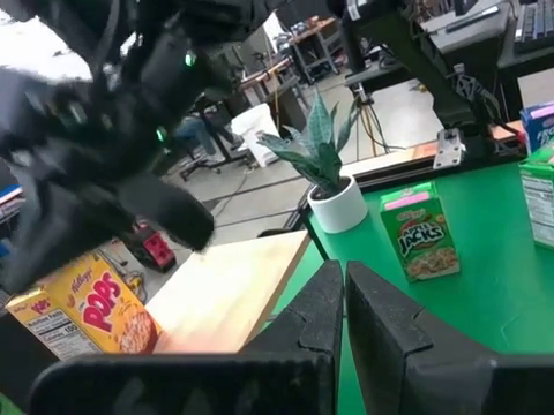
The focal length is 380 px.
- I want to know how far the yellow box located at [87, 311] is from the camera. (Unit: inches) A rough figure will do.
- It's about 13in away.
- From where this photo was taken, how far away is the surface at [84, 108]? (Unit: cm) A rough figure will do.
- Somewhere near 22cm.
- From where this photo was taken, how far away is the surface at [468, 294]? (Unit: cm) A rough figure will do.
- Somewhere near 43cm.
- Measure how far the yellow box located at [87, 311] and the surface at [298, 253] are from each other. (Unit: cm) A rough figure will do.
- The distance is about 21cm.
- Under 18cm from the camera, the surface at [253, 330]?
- No.
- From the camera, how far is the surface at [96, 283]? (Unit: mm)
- The surface at [96, 283] sits about 347mm away.
